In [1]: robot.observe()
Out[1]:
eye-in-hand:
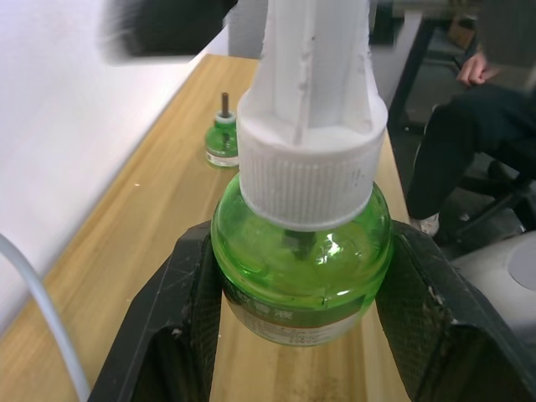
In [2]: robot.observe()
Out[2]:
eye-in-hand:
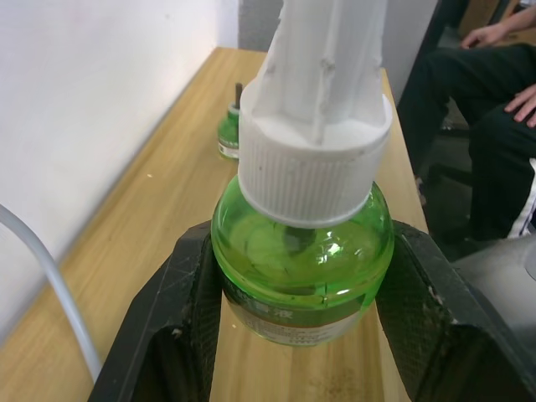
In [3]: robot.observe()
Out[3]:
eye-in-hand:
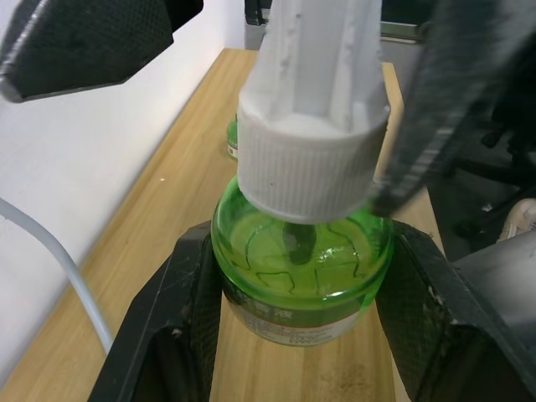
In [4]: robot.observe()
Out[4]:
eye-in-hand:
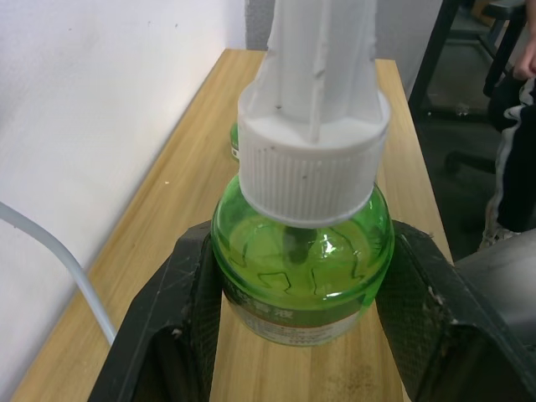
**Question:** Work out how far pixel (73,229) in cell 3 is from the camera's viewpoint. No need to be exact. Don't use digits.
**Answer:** twenty-six centimetres

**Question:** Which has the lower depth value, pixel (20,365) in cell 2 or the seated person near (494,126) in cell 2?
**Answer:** pixel (20,365) in cell 2

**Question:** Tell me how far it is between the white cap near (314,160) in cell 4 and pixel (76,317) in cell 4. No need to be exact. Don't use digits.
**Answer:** twenty-seven centimetres

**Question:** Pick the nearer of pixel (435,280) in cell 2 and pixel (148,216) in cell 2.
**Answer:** pixel (435,280) in cell 2

